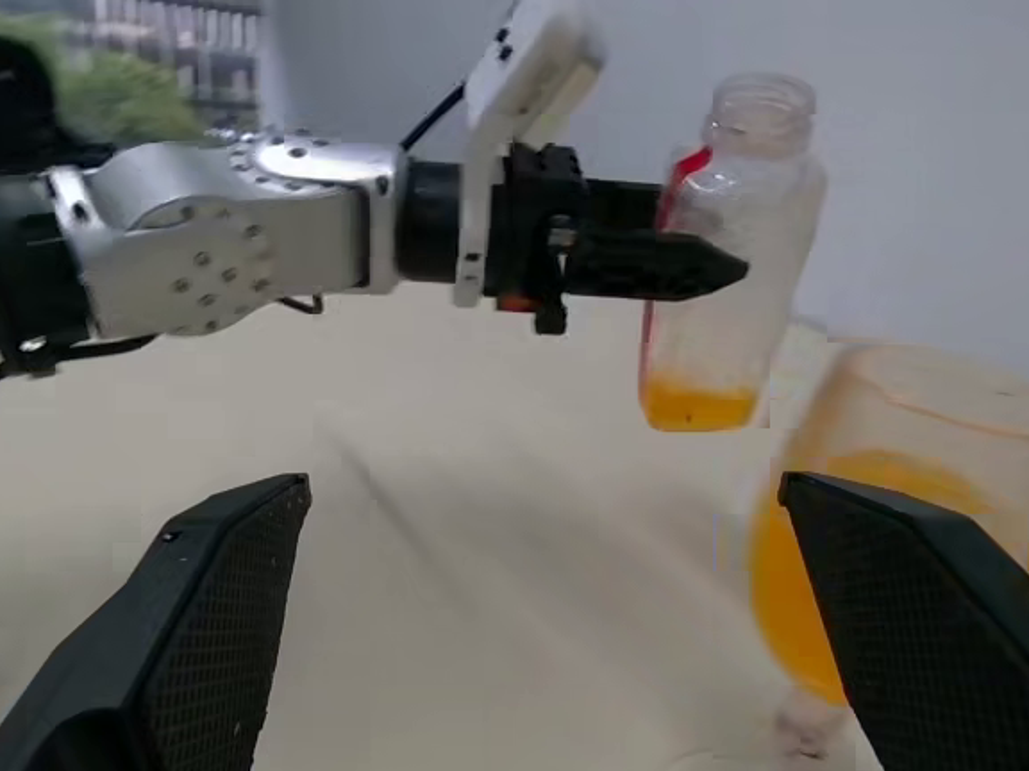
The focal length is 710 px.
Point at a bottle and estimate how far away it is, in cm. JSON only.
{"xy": [747, 191], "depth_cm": 27.4}
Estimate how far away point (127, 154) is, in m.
0.238
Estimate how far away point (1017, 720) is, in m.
0.060
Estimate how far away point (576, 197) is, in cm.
27.7
